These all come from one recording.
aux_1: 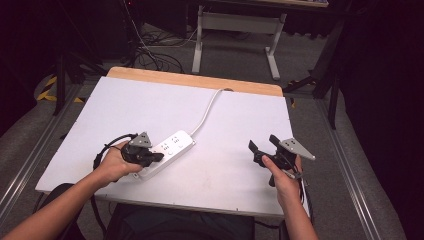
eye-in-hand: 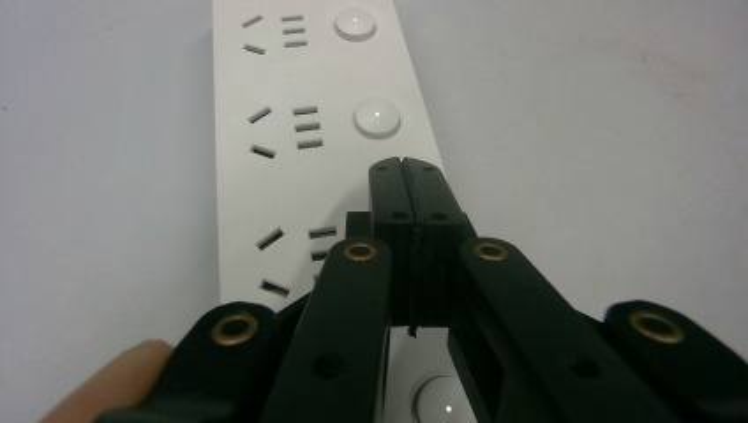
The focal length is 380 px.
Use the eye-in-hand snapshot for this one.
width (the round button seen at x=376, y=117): 14 mm.
